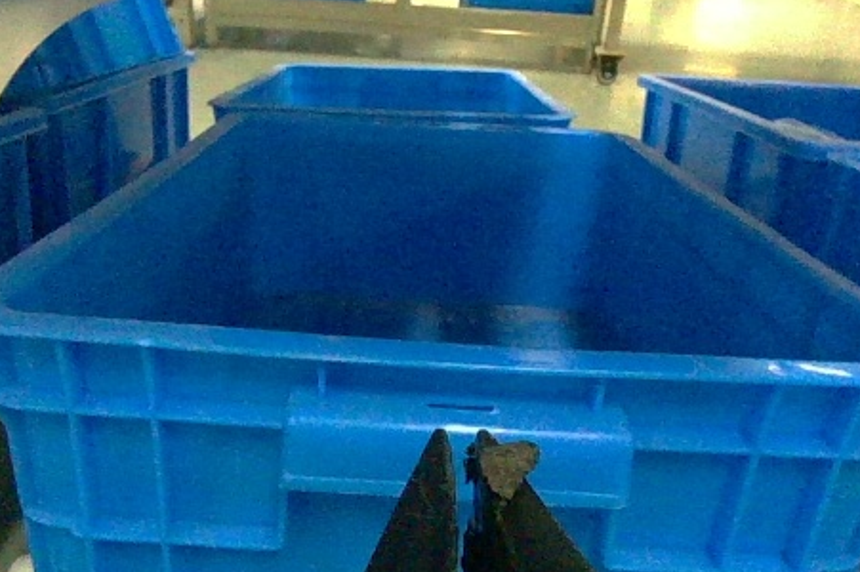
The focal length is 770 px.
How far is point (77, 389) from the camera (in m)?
0.230
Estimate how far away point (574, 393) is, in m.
0.227
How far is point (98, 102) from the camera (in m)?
0.730
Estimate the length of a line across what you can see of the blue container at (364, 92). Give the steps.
Physical size ~ 32.3 cm
Edge pixels: (232, 90), (550, 97)
Size in the image = sqrt((550 - 232)**2 + (97 - 90)**2) = 318 px
